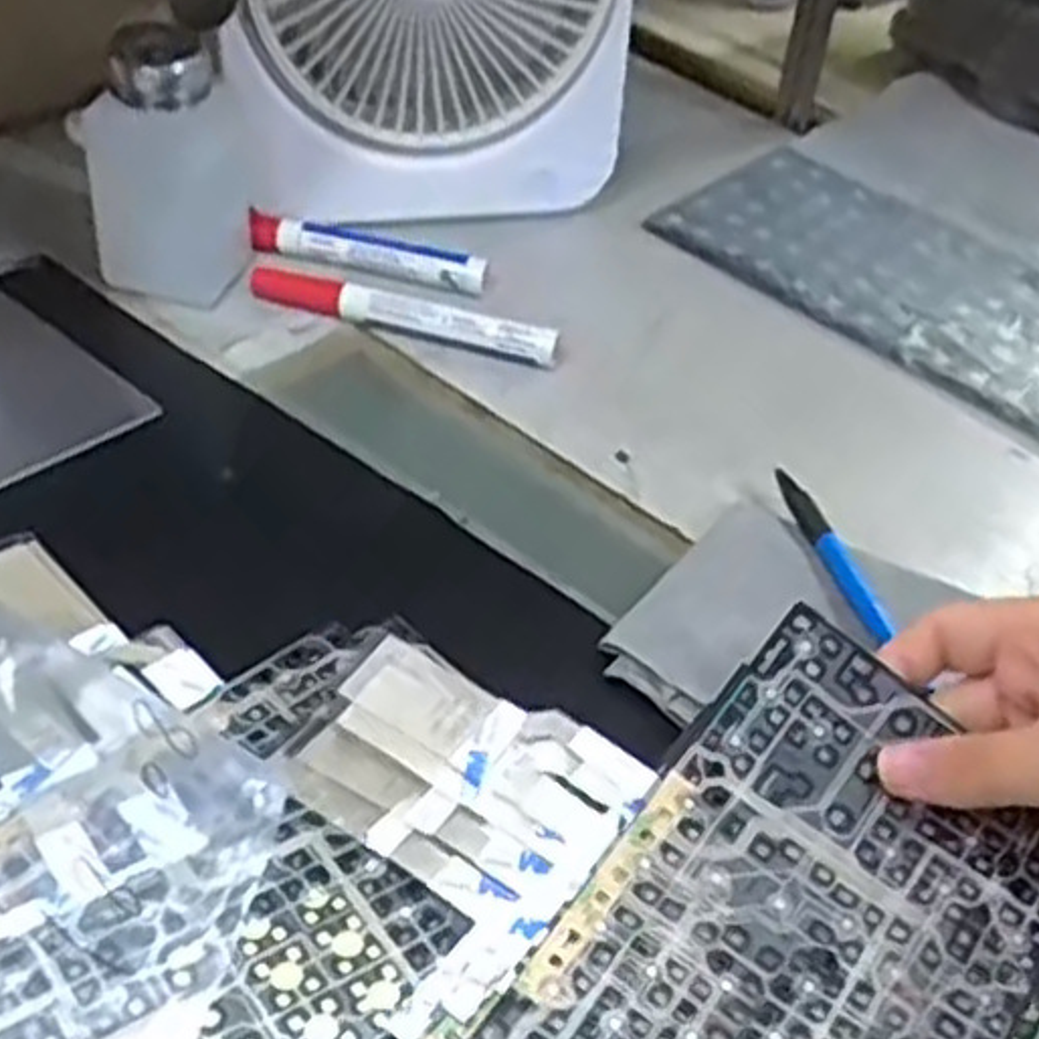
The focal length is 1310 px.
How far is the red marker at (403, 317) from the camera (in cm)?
57.8
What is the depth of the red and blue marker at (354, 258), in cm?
60.6
